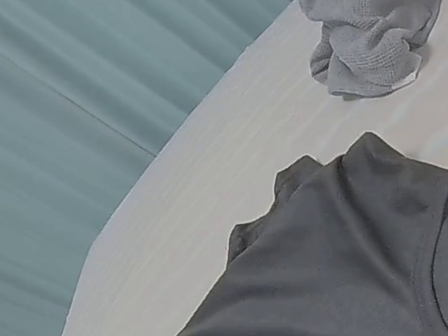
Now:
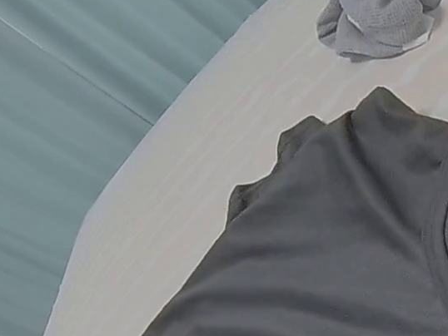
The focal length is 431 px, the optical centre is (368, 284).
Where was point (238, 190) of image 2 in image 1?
[238, 229]
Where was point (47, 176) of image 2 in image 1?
[52, 208]
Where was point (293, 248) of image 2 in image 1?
[291, 289]
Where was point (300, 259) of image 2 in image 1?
[297, 300]
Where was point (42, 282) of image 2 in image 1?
[48, 312]
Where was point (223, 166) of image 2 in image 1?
[223, 203]
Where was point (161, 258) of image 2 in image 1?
[166, 293]
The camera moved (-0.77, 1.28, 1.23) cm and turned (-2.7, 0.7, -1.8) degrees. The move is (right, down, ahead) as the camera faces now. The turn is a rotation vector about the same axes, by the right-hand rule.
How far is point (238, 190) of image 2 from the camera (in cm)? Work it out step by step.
In image 1: (238, 229)
Lens distortion: too large to triangulate
Depth by eye: about 38.5 cm
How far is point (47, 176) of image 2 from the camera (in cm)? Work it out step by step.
In image 1: (52, 208)
Lens distortion: too large to triangulate
Depth by eye: about 154.5 cm
